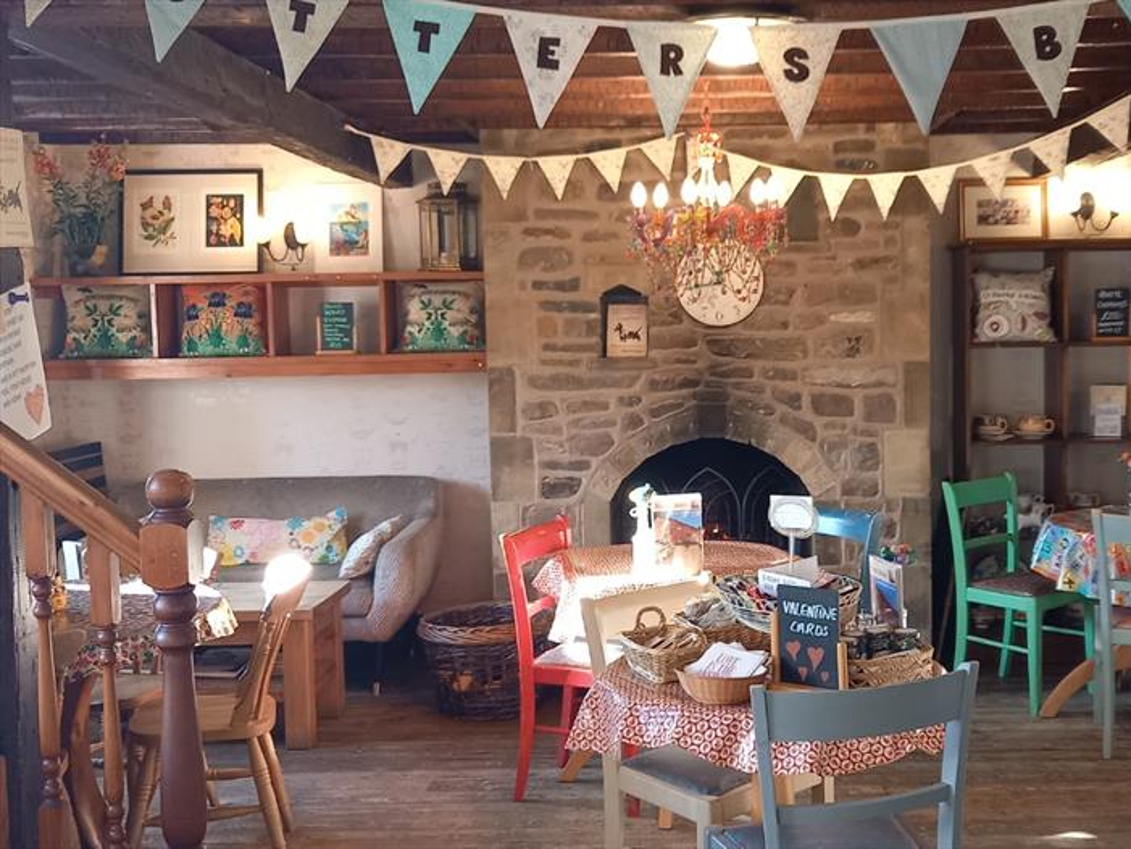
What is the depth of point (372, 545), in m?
6.074
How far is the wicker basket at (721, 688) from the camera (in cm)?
303.1
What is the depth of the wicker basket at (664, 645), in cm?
326.0
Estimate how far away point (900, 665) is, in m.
3.170
